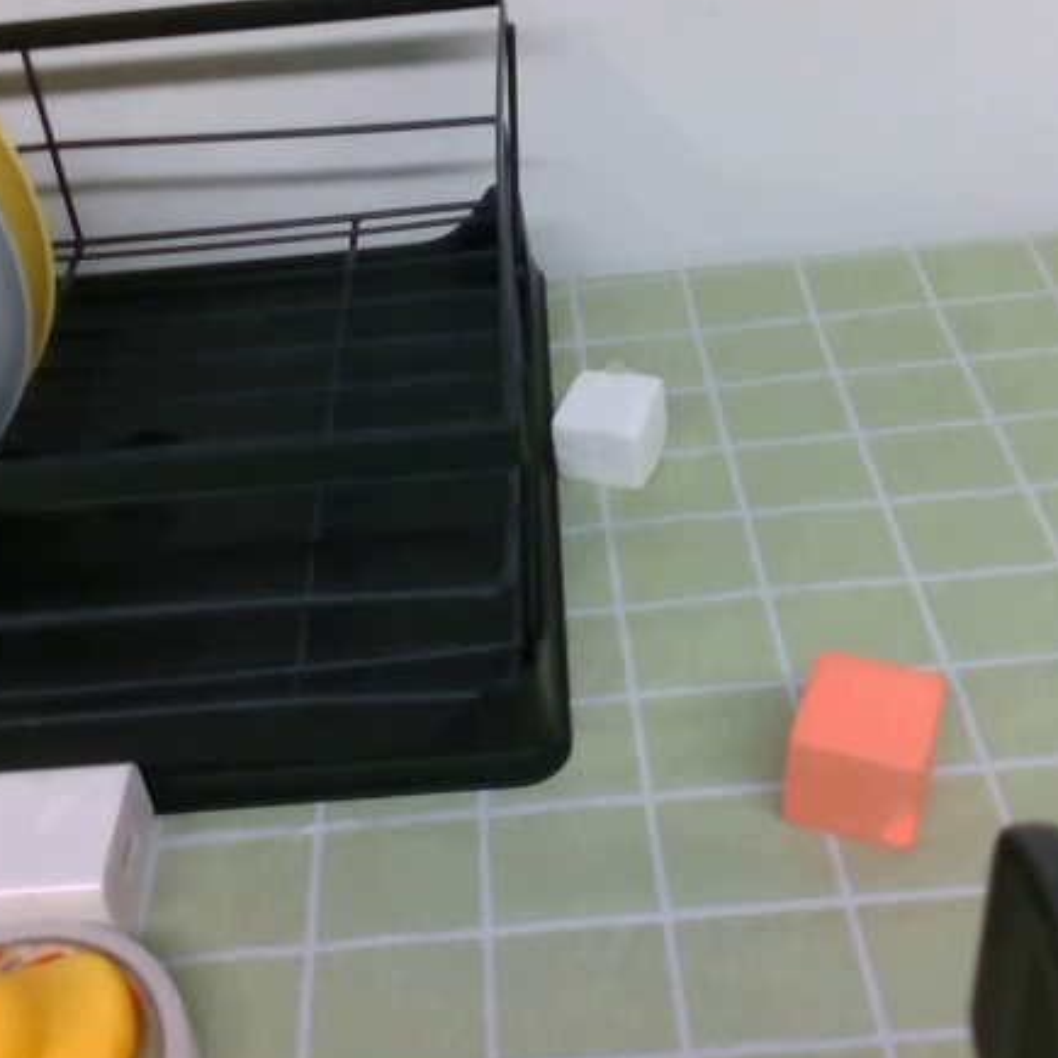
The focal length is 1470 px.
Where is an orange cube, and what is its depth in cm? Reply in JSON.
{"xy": [867, 750], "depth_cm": 42.1}
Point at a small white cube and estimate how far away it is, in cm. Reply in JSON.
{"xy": [606, 429], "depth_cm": 56.9}
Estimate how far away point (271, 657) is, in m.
0.47
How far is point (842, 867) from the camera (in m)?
0.44
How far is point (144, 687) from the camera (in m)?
0.45
